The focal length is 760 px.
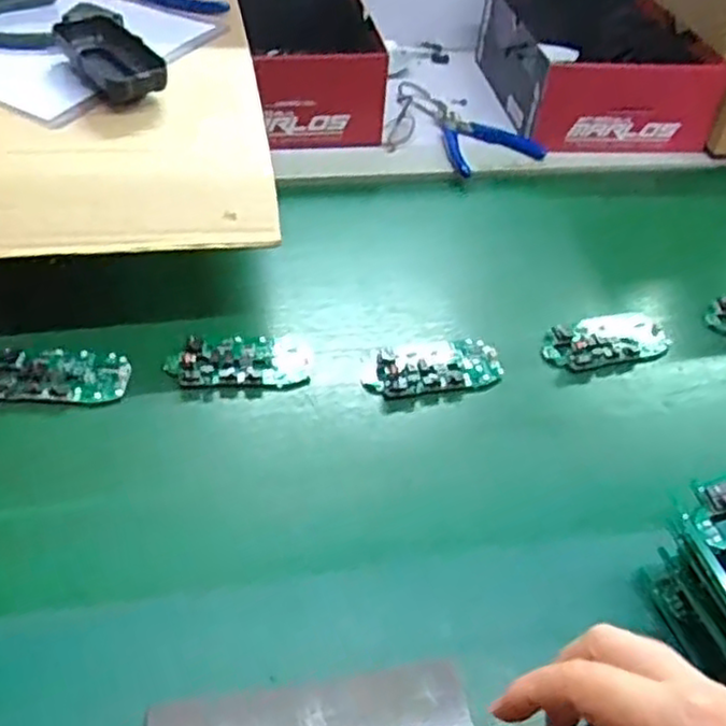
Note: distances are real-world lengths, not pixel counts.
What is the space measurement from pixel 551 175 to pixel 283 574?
50.2cm

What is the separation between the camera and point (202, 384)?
50.7 centimetres

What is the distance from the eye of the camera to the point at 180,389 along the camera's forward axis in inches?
20.00

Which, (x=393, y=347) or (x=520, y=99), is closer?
(x=393, y=347)

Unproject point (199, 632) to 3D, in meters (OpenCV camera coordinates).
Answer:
(-0.084, 0.138, 0.385)

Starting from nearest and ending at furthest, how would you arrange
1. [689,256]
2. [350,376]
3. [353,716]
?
[353,716], [350,376], [689,256]

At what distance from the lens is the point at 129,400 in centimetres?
49.8

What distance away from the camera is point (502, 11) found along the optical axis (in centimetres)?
81.2

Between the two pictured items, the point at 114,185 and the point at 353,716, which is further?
the point at 114,185

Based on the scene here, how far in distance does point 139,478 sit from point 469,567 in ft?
0.667

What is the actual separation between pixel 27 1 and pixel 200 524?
0.514 m

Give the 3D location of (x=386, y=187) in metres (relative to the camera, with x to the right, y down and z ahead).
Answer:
(0.023, -0.175, 0.761)

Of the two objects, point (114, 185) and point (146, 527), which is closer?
point (146, 527)

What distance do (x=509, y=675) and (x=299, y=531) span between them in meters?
0.136

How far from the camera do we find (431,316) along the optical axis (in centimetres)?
58.6

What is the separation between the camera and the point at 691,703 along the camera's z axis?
256mm

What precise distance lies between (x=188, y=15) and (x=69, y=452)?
0.432m

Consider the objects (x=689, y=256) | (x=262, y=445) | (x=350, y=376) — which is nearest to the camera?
(x=262, y=445)

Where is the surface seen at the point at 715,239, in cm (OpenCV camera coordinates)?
(33.4, -11.7, 72.8)

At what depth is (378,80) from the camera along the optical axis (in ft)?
2.302

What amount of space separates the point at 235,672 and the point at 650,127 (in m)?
0.649

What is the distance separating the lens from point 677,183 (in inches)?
28.43

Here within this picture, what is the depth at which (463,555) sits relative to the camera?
43.4 centimetres
